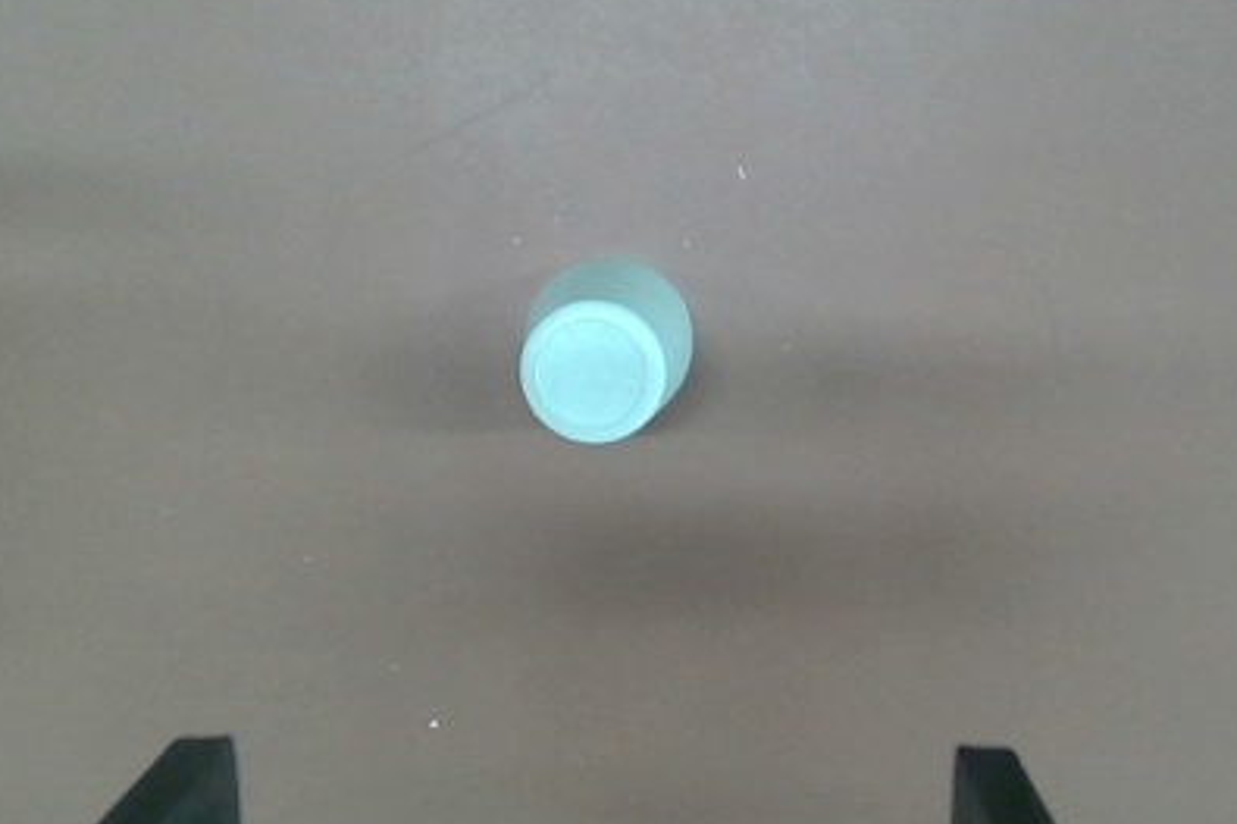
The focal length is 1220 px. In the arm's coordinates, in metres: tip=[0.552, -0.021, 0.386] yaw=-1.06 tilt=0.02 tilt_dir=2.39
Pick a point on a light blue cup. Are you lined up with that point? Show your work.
Light blue cup: at (605, 358)
Going straight down, the gripper lands at: (670, 385)
Gap right in the picture ≈ -0.024 m
Gap up in the picture ≈ 0.012 m
Picture right, in the arm's axes = (cos(yaw), sin(yaw)) = (cos(-1.06), sin(-1.06)) = (0.489, -0.872)
Picture up, in the arm's axes = (-sin(yaw), cos(yaw)) = (0.872, 0.489)
Move = gap right × picture right + gap up × picture up = -0.024 × (0.489, -0.872) + 0.012 × (0.872, 0.489) = (-0.001, 0.027) m
New position = tip + move = (0.552, -0.021) + (-0.001, 0.027) = (0.551, 0.006) m
Distance to move = √((-0.001)² + 0.027²) = 0.027 m
Lined up (within 0.02 m)? 0.027 ≥ 0.02, so no
